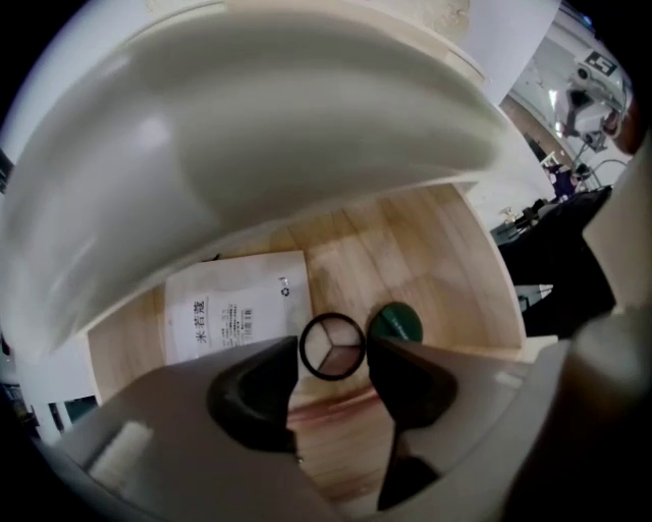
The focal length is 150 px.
Camera distance of pixel (303, 316)? A rough figure will do. Spell it out.

thirteen centimetres

From this vantage point, how far off is pixel (390, 276)? A rough figure will do. Spell it out.

fifteen centimetres

Pixel (324, 232) — depth? A rough figure will do. Spell it out.

sixteen centimetres

Depth of pixel (367, 238) from the viewer? A rough figure will do. Spell it out.

sixteen centimetres

How far off is pixel (400, 348) from whoever took this picture? A rough figure will do. Spell it out.

seven centimetres

Quick one: depth of pixel (341, 288)? A rough figure will do. Spell it out.

fourteen centimetres

